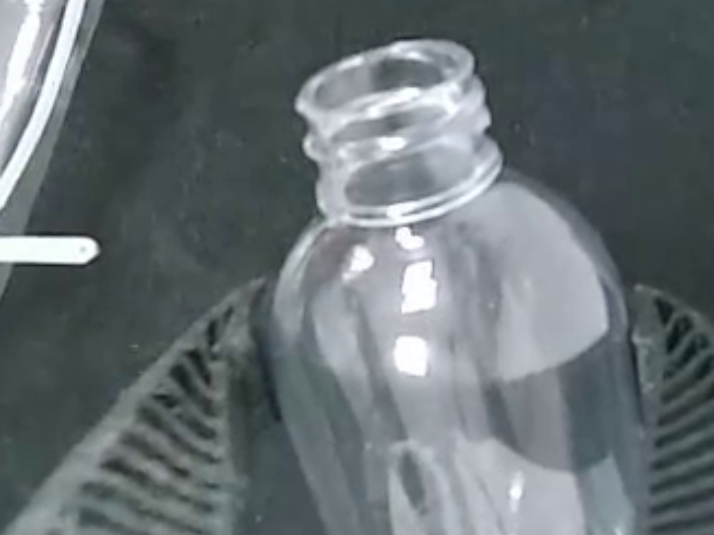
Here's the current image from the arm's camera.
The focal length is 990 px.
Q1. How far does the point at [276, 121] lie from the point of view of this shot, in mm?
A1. ~242 mm

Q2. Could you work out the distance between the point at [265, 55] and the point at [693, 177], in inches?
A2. ~4.5 in

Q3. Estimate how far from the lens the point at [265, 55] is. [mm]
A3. ~246 mm

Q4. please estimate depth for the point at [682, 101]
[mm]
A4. ~251 mm

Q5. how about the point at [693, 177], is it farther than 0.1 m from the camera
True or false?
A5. true

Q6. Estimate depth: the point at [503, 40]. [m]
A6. ~0.251 m

